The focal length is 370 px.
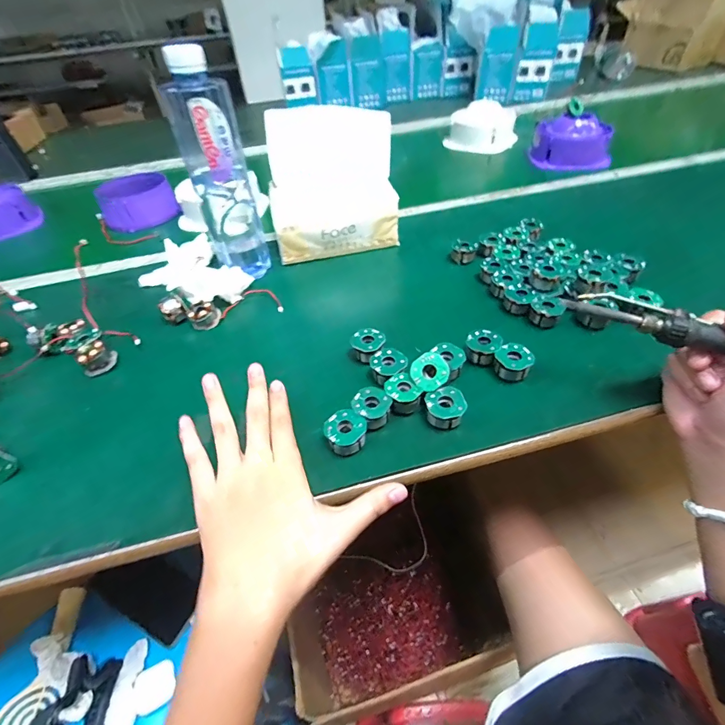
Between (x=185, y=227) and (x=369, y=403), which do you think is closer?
(x=369, y=403)

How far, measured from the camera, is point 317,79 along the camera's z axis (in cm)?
99.0

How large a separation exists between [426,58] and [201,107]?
97.7cm

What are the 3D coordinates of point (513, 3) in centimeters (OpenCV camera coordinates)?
(38.1, -90.4, 93.4)

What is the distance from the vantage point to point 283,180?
0.465 metres

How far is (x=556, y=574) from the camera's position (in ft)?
1.482

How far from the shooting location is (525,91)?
1.016m

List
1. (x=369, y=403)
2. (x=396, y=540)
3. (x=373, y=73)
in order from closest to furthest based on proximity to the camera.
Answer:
(x=369, y=403)
(x=396, y=540)
(x=373, y=73)

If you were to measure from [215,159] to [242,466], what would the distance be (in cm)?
31.3

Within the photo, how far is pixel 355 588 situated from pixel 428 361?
718mm

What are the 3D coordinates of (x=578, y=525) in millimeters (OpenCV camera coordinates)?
(552, 417, 947)

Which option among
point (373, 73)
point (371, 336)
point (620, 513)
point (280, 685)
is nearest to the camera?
point (371, 336)

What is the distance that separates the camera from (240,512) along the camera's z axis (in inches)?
9.13

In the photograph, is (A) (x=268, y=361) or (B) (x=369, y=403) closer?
(B) (x=369, y=403)

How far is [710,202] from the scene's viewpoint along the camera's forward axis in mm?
782

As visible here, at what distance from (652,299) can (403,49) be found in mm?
1041

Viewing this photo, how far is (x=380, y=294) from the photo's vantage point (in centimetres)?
54.6

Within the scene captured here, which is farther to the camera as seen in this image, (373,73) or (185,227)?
(373,73)

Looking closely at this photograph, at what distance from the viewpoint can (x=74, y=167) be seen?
0.980 m

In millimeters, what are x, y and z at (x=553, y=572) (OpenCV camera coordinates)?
(234, 257, 455)

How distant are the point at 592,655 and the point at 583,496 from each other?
63.9 cm

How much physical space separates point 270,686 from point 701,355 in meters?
0.756

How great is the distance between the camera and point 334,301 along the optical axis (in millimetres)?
560
